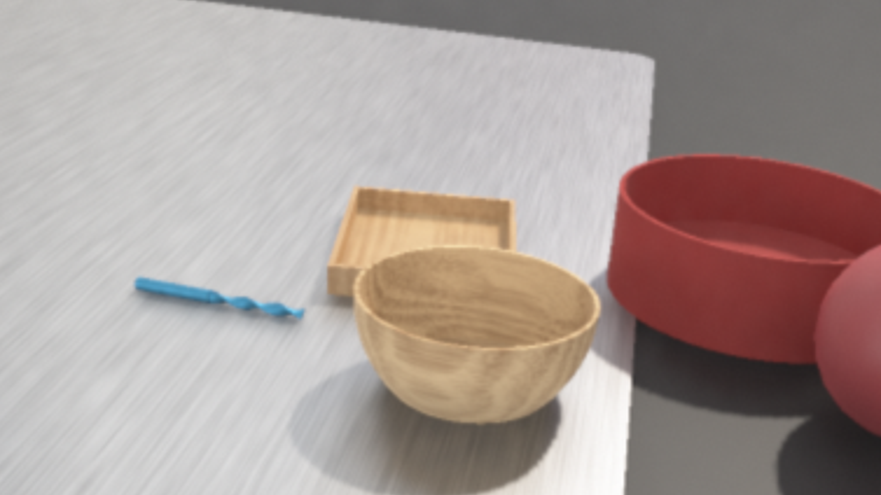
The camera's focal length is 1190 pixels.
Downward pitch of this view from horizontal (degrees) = 22
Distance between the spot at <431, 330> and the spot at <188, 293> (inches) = 3.0
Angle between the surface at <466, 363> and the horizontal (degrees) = 86
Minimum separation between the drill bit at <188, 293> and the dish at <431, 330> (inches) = 1.2
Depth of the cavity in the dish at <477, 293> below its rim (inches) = 1.0
